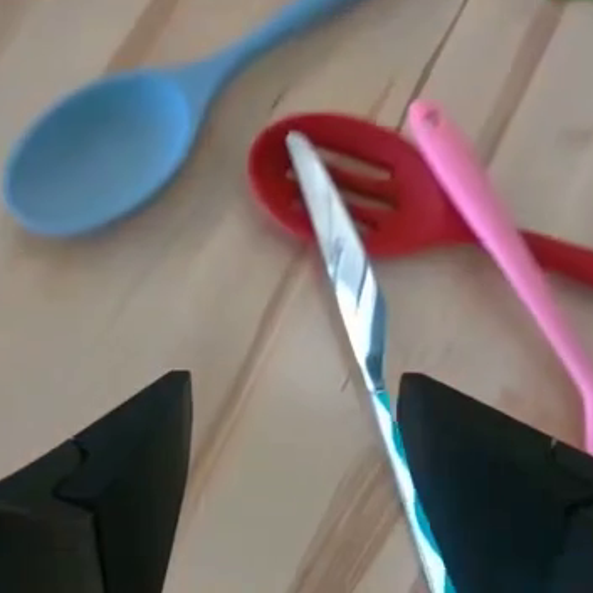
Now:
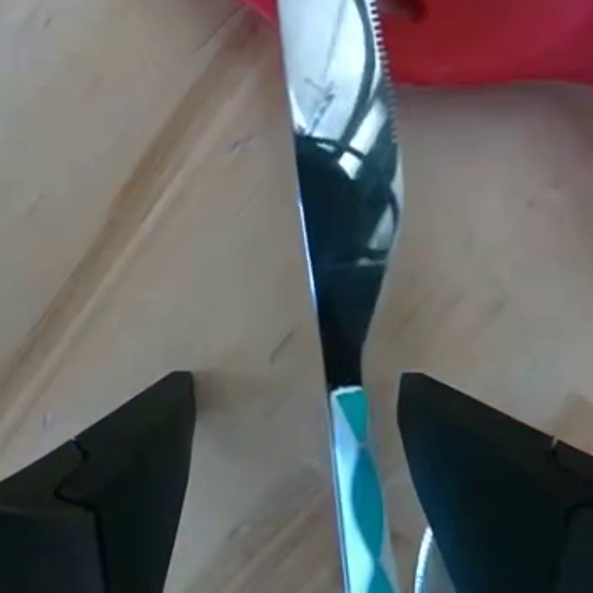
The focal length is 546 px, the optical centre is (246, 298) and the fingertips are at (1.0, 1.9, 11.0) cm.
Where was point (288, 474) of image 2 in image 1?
[359, 450]
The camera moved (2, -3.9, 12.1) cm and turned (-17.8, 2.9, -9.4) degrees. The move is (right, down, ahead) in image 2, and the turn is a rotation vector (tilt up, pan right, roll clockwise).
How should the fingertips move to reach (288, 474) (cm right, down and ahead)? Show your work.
Same point in image 1: (359, 450)
Lens distortion: small
Without the rotation = (359, 450) rotated by (17.8, -2.9, 9.4) degrees = (315, 290)
Disparity in y = 290 - 474 = -184 px
Pixels from centre = 290 - 298 = -8 px
Depth = (focal length × move down - pixels from centre × move ahead) / disparity = (546 × (-3.9) - (-8) × 12.1) / (-184) = (-2129.4 - (-96.8)) / (-184) = -2032.6 / (-184) = 11.0 cm
Right of the camera = (x - centre x) × depth / focal length = (288 - 246) × 11.0 / 546 = 0.8 cm
Down from the camera = (y - centre y) × depth / focal length = (474 - 298) × 11.0 / 546 = 3.5 cm
From the fingertips = (right, down, depth) - fingertips = (0.8, 3.5, 11.0) - (1.0, 1.9, 11.0) = (-0.2, 1.6, 0.0) cm
Between the fingers? maybe
